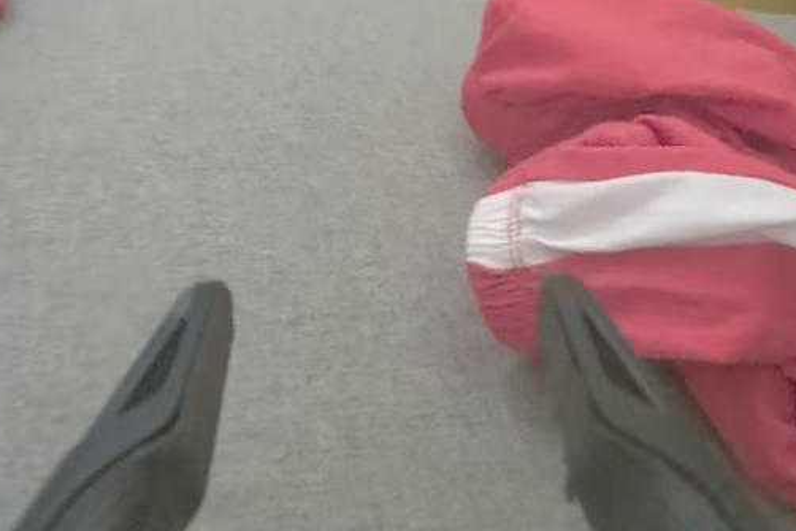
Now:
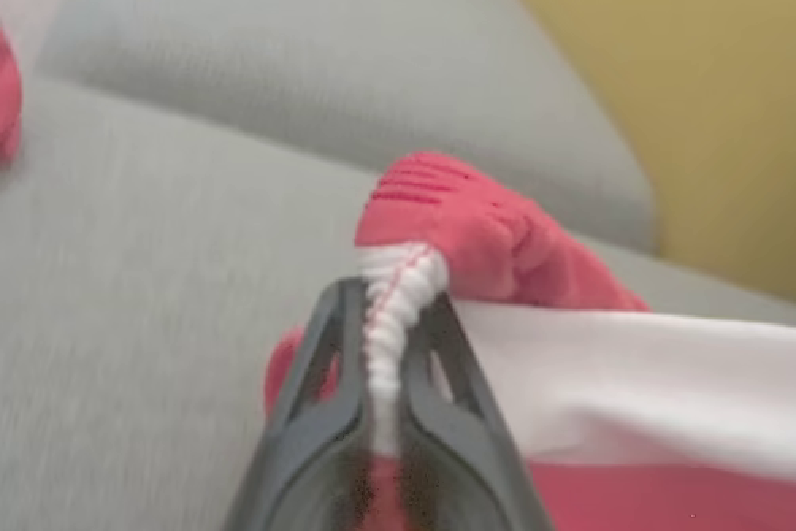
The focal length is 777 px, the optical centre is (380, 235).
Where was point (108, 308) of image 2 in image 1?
[115, 108]
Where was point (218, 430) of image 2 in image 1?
[237, 185]
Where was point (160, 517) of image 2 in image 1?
[193, 257]
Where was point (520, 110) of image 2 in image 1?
out of view
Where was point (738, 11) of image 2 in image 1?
out of view
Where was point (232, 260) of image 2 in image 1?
[231, 55]
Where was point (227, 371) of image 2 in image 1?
[239, 140]
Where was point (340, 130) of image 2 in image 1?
out of view
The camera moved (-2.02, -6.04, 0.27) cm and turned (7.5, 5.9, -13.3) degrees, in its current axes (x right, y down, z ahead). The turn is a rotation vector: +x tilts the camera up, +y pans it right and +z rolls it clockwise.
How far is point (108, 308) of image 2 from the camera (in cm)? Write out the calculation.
Match in image 1: (115, 108)
Lens distortion: small
With the camera's turn undone = (115, 108) rotated by (-7.5, -5.9, 13.3) degrees = (54, 139)
Parallax in y = 139 - 308 = -169 px
Pixels from centre = 139 - 235 = -96 px
Depth = (focal length * move down - pixels from centre * move ahead) / parallax = (777 * (-6.04) - (-96) * 0.27) / (-169) = (-4693.08 - (-25.92)) / (-169) = -4667.16 / (-169) = 27.6 cm
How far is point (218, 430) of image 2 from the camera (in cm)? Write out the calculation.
Match in image 1: (237, 185)
Lens distortion: small
With the camera's turn undone = (237, 185) rotated by (-7.5, -5.9, 13.3) degrees = (157, 244)
Parallax in y = 244 - 430 = -186 px
Pixels from centre = 244 - 235 = 9 px
Depth = (focal length * move down - pixels from centre * move ahead) / parallax = (777 * (-6.04) - 9 * 0.27) / (-186) = (-4693.08 - 2.43) / (-186) = -4695.51 / (-186) = 25.2 cm
